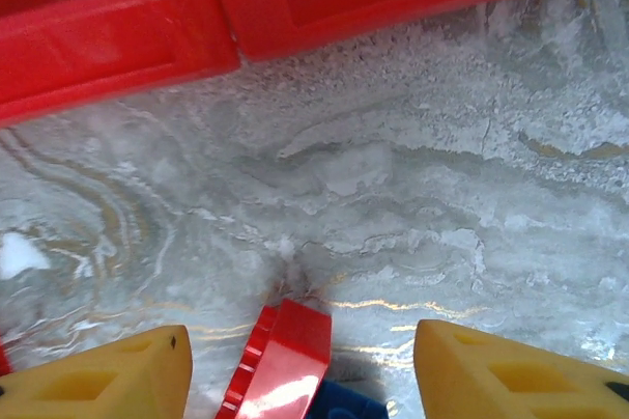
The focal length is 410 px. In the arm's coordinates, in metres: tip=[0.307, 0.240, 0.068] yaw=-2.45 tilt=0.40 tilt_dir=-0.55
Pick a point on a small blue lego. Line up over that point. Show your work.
Small blue lego: at (342, 413)
Going straight down, the gripper lands at: (322, 279)
Offset right in the image ≈ 0.007 m
Offset up in the image ≈ -0.040 m
Image right, in the arm's axes = (cos(yaw), sin(yaw)) = (cos(-2.45), sin(-2.45)) = (-0.770, -0.638)
Image up, in the arm's axes = (-sin(yaw), cos(yaw)) = (0.638, -0.770)
Move = offset right × image right + offset up × image up = 0.007 × (-0.770, -0.638) + (-0.040) × (0.638, -0.770) = (-0.031, 0.026) m
New position = tip + move = (0.307, 0.240) + (-0.031, 0.026) = (0.276, 0.266) m
Length of the move = √((-0.031)² + 0.026²) = 0.040 m
Lined up before moving (within 0.02 m)? 0.040 ≥ 0.02, so no
